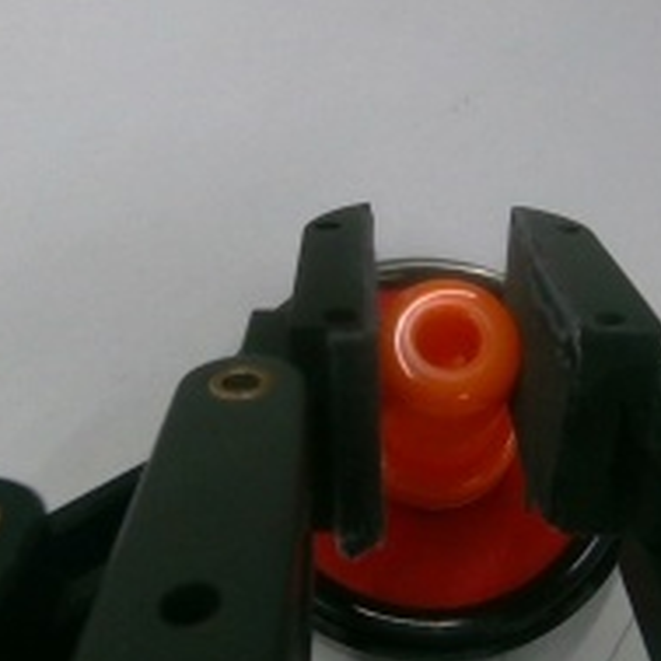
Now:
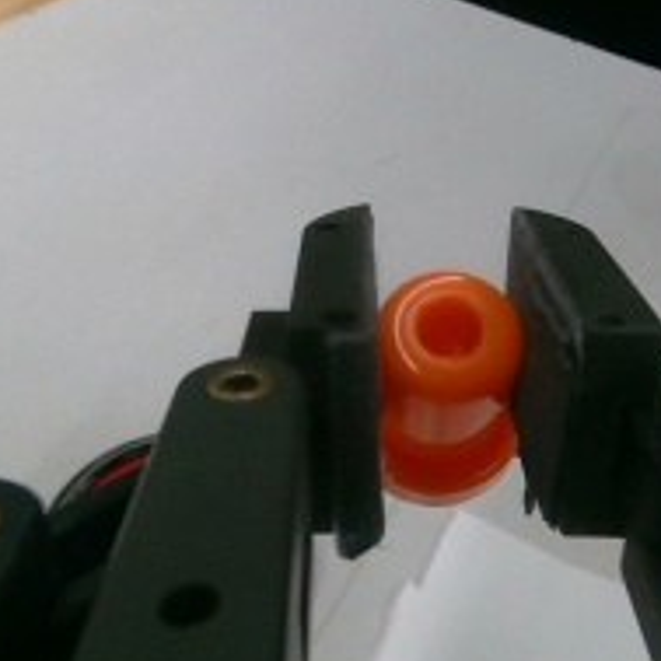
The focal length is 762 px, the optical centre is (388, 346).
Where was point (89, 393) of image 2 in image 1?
[287, 188]
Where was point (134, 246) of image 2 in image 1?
out of view
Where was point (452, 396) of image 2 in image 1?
moved
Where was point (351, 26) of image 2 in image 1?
out of view
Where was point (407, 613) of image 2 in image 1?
out of view
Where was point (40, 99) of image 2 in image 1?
out of view
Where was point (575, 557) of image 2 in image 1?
out of view
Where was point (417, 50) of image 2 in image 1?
out of view
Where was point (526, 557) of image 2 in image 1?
out of view
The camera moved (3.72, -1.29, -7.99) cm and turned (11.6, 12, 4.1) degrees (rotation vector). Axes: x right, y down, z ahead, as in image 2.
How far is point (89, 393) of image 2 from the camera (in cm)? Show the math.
Same point in image 1: (287, 188)
Lens distortion: small
Corrected for the turn = (287, 188) rotated by (-11.6, -12, -4.1) degrees = (115, 355)
Parallax in y = 355 - 393 = -38 px
Pixels from centre = 355 - 346 = 9 px
Depth = (focal length · move down - pixels from centre · move ahead) / parallax = (762 · (-1.29) - 9 · (-7.99)) / (-38) = (-982.98 - (-71.91)) / (-38) = -911.07 / (-38) = 24.0 cm
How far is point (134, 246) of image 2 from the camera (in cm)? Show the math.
Same point in image 1: out of view, so can't triangulate
Estimated depth ≈ 28.4 cm
